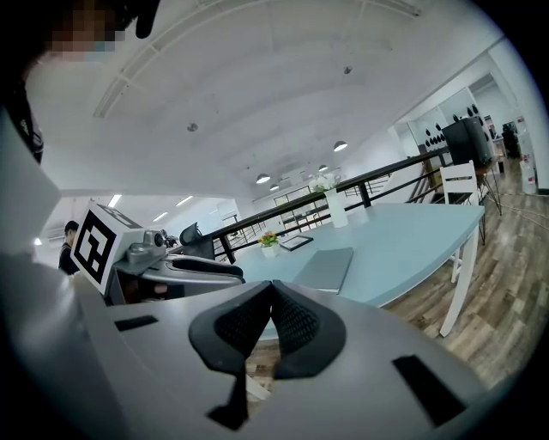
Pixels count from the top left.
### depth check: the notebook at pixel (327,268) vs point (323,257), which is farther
Point (323,257).

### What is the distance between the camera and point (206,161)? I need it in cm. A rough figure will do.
355 cm.

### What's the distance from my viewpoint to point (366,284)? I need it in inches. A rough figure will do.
10 in.

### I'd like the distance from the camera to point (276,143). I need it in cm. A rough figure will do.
443 cm.

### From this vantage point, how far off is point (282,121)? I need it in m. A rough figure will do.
3.51 m.

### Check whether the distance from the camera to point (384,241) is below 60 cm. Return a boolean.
True

